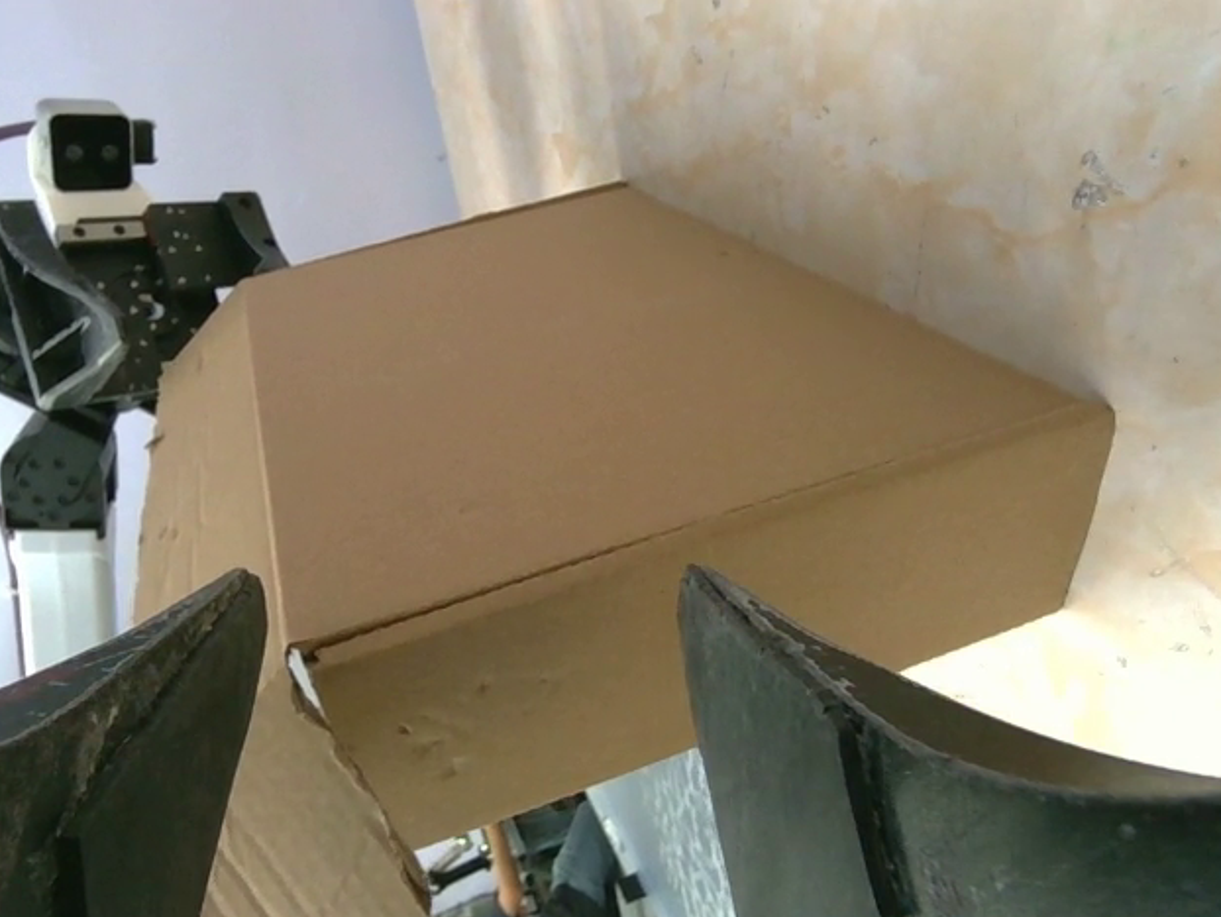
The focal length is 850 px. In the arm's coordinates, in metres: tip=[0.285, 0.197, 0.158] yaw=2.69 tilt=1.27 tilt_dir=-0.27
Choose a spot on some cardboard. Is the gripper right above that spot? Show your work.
Cardboard: at (536, 405)
Spot straight below the gripper: (1151, 381)
Offset right in the image ≈ -0.061 m
Offset up in the image ≈ -0.046 m
Image right, in the arm's axes = (cos(yaw), sin(yaw)) = (cos(2.69), sin(2.69)) = (-0.900, 0.436)
Image up, in the arm's axes = (-sin(yaw), cos(yaw)) = (-0.436, -0.900)
Move = offset right × image right + offset up × image up = -0.061 × (-0.900, 0.436) + (-0.046) × (-0.436, -0.900) = (0.075, 0.015) m
Target = tip + move = (0.285, 0.197) + (0.075, 0.015) = (0.360, 0.212) m
Length of the move = √(0.075² + 0.015²) = 0.076 m
Lined up (within 0.02 m)? 0.076 ≥ 0.02, so no
